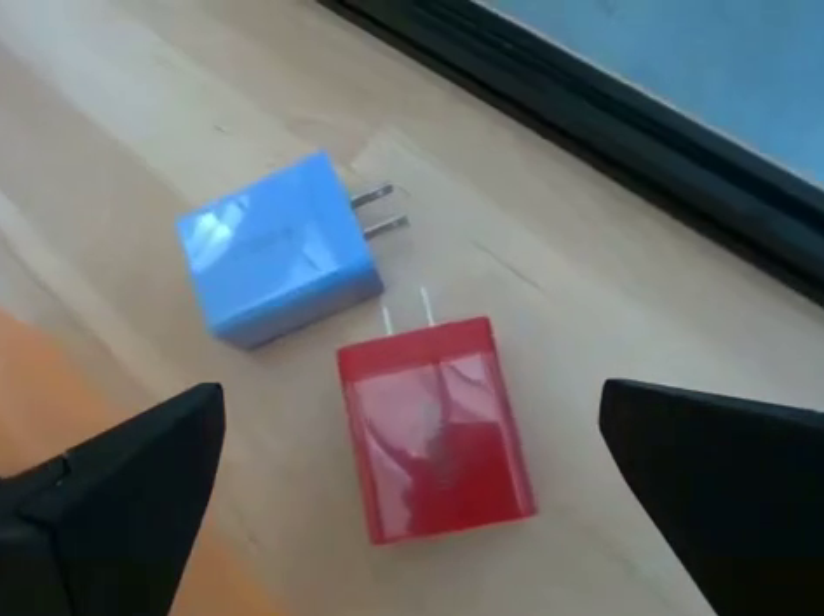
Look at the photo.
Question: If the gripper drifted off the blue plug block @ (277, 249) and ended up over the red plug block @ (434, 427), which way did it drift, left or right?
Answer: right

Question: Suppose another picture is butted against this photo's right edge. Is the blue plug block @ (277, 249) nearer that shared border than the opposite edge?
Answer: no

